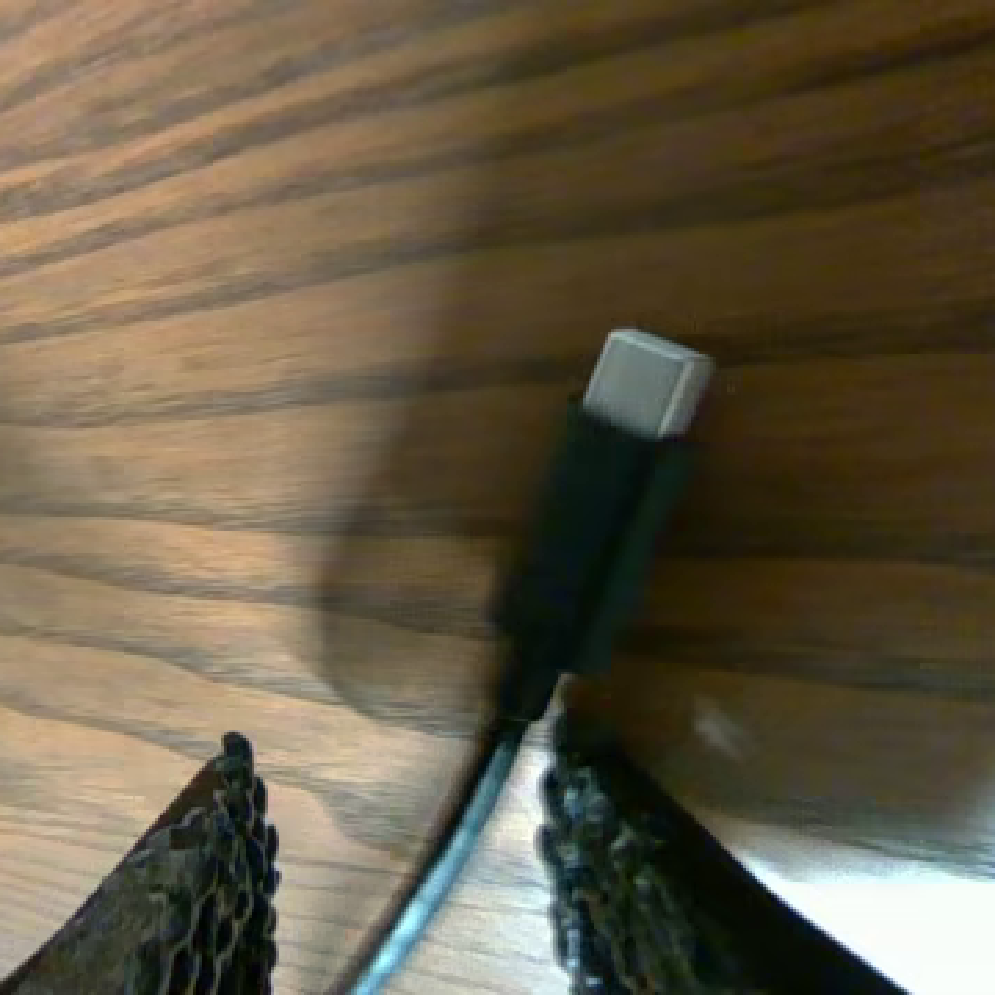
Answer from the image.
How far is the small silver connector near [650, 374] from where the fingertips are?
Answer:
5.4 cm
